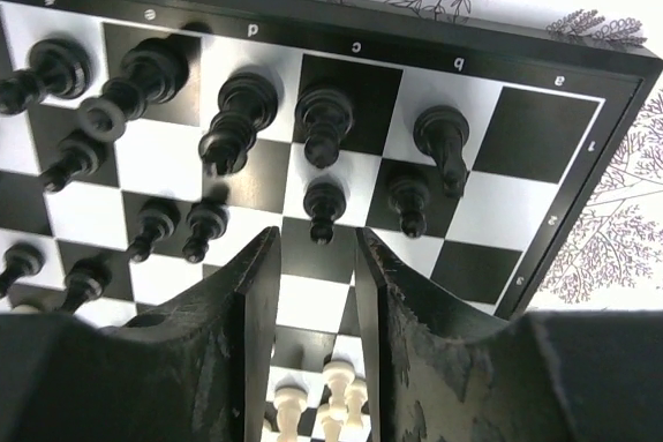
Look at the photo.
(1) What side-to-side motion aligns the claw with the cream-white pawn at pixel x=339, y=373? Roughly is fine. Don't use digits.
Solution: right by eleven millimetres
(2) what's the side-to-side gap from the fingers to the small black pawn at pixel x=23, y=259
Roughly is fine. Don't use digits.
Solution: left by one hundred twenty-three millimetres
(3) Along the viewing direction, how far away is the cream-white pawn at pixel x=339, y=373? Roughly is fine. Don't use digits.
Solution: two hundred sixteen millimetres
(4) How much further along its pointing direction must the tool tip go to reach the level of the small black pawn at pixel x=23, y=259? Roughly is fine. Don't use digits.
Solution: sixteen millimetres
